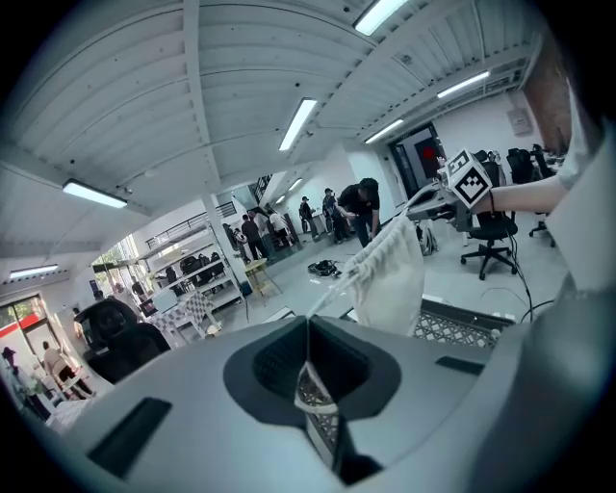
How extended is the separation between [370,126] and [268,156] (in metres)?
2.977

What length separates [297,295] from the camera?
2.399m

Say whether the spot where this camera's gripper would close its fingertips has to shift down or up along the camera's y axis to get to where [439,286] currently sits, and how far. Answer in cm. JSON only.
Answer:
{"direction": "down", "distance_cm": 39.9}

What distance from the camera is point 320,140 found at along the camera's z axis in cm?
328.6

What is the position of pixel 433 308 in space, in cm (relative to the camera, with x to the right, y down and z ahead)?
(47.6, 23.9, 41.7)

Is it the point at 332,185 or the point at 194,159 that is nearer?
the point at 194,159

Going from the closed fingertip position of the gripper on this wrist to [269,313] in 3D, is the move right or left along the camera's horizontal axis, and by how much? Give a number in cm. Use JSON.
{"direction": "left", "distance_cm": 59.5}

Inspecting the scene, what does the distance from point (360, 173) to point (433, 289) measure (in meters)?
3.623

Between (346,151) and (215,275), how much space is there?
4898 mm

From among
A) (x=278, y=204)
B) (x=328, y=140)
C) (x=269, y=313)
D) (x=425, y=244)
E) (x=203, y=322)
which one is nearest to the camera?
(x=425, y=244)

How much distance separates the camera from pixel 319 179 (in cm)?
487.1

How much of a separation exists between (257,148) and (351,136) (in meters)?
2.785

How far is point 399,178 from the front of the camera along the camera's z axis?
4.732m

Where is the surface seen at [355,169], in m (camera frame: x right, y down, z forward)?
(1.382, -2.138, 3.738)

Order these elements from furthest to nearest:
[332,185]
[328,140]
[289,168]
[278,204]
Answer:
[278,204], [332,185], [289,168], [328,140]

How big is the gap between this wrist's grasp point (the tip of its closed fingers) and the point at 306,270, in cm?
329.8

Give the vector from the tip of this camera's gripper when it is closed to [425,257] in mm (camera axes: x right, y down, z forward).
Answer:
(1750, 130, 1682)

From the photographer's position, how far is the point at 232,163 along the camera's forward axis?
2746 mm

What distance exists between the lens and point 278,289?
113.19 inches

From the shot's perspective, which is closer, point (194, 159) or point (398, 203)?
point (194, 159)

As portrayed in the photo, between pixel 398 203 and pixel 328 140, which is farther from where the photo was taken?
pixel 398 203

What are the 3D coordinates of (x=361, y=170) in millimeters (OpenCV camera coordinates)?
(1595, -2177, 3834)

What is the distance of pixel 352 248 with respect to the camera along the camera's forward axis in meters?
3.466

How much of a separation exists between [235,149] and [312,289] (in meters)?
2.974

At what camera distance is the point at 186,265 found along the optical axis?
290.2 centimetres

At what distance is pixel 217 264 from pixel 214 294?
0.855 meters

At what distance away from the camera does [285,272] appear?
3773mm
